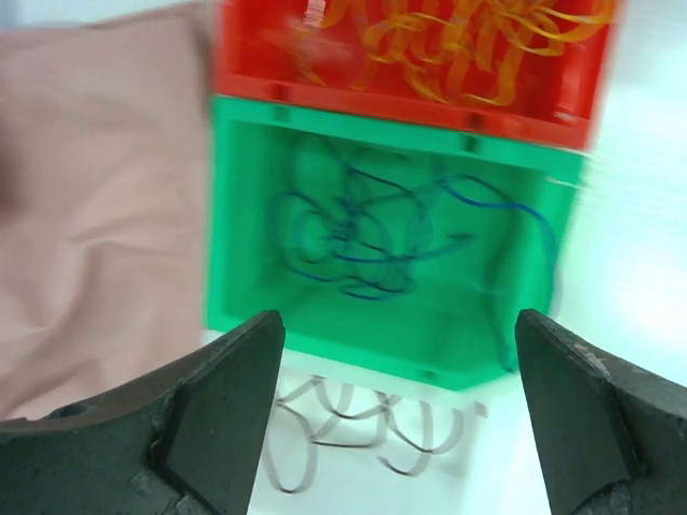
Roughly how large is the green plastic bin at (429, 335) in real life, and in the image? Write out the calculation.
Real span ≈ 17.8 cm
Opposite edges: (212, 219), (552, 277)
Apparent span = sqrt((552 - 212)^2 + (277 - 219)^2) = 345 px
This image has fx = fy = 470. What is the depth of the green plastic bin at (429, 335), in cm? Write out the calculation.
Depth = focal length * real span / apparent span = 470 * 17.8 / 345 = 24.2 cm
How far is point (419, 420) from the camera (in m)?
0.319
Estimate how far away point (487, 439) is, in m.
0.271
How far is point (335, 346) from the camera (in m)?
0.235
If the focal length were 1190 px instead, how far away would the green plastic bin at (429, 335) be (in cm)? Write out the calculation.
Depth = focal length * real span / apparent span = 1190 * 17.8 / 345 = 61.4 cm
